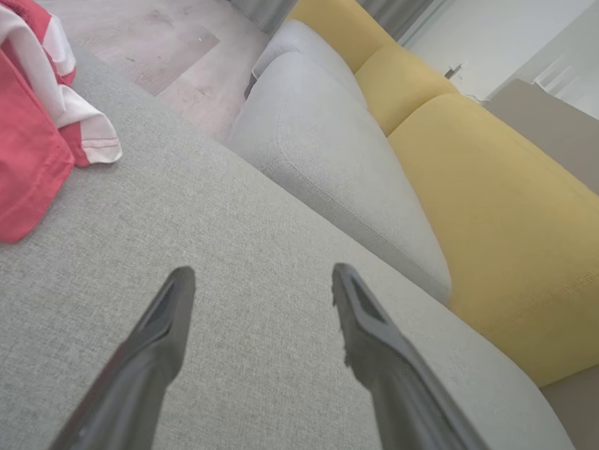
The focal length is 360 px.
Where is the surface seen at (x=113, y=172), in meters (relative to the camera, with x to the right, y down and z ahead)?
(-0.136, -0.039, 0.248)

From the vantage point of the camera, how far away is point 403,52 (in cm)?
231.0

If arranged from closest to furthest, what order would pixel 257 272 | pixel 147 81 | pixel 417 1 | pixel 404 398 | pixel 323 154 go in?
1. pixel 404 398
2. pixel 257 272
3. pixel 323 154
4. pixel 147 81
5. pixel 417 1

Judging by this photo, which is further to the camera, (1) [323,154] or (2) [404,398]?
(1) [323,154]

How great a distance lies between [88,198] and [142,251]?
0.049m

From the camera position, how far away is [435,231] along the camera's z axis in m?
1.074

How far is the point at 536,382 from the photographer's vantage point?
87.8cm

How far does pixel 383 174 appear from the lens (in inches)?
37.12

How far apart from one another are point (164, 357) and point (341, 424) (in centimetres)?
20.4

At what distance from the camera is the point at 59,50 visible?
253 millimetres

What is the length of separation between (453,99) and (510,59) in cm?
64.3

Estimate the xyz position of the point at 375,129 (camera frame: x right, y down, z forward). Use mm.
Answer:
(280, -361, 1397)

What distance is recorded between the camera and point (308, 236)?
0.392 metres

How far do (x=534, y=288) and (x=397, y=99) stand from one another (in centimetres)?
127.6

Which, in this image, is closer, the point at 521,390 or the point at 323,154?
the point at 521,390

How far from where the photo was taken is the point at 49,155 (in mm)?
189

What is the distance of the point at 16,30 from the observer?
17.5 cm

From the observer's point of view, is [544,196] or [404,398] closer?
[404,398]

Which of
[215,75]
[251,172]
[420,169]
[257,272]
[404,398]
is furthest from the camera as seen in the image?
[215,75]

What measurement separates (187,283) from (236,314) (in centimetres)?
15.0

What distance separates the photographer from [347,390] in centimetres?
26.2

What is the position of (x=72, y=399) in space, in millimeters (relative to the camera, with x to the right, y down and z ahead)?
(-100, 78, 142)

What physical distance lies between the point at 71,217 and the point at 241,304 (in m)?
0.123
